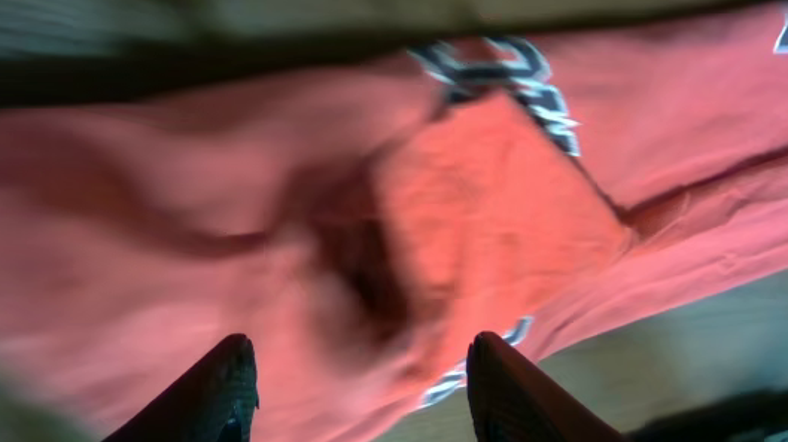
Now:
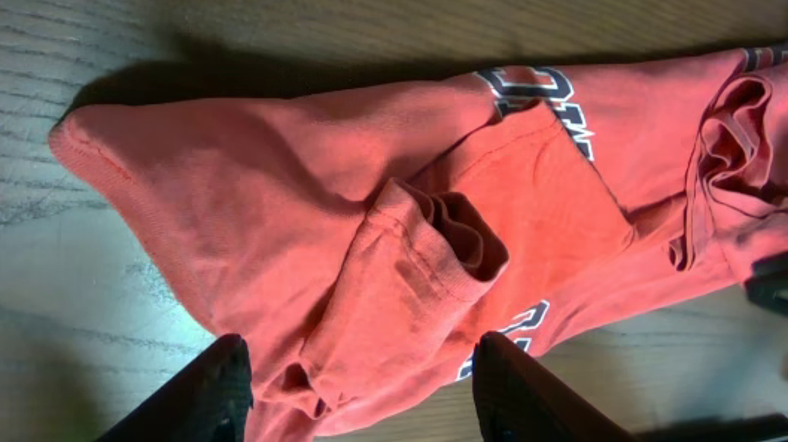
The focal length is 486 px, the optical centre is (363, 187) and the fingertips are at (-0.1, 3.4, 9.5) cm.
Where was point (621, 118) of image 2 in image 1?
[615, 99]
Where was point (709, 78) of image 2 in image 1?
[734, 41]
